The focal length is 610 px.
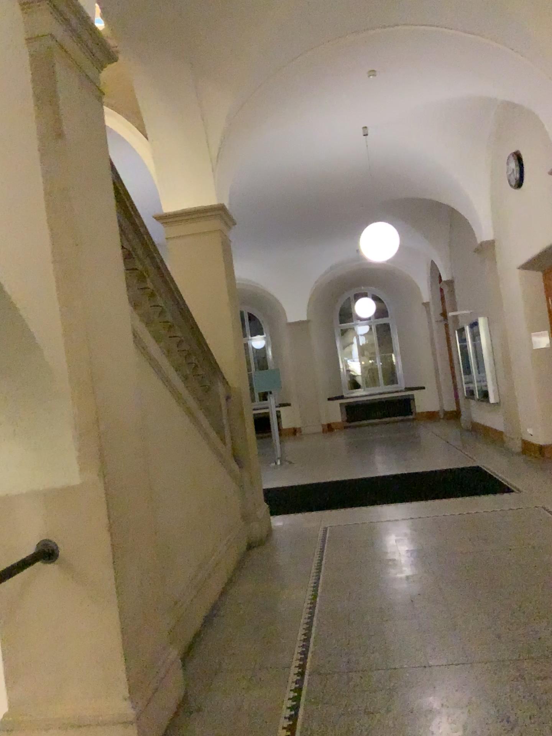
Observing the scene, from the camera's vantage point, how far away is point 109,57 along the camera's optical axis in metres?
3.12

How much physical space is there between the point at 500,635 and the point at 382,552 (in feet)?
5.76

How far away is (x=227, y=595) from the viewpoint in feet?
14.4

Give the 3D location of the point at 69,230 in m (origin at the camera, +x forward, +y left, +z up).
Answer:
(2.63, 0.88, 0.56)

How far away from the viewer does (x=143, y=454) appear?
10.6 feet

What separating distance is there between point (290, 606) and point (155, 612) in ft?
4.63

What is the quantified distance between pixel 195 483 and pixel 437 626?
191 centimetres

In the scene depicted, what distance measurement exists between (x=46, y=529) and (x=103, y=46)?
2317 mm

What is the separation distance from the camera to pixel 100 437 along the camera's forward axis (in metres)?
2.60

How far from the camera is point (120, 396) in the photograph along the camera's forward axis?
2729mm

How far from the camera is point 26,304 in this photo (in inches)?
90.9

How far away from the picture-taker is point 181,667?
129 inches

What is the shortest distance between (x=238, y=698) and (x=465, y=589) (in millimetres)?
1726

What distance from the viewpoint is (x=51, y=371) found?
2451 mm

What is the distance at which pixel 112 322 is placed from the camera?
2816 mm

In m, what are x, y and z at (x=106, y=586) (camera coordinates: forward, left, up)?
(2.48, 0.68, -0.92)

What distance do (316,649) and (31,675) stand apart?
150 cm

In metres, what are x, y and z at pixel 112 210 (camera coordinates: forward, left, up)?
(3.06, 0.81, 0.75)

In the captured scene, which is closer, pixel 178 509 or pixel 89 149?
pixel 89 149
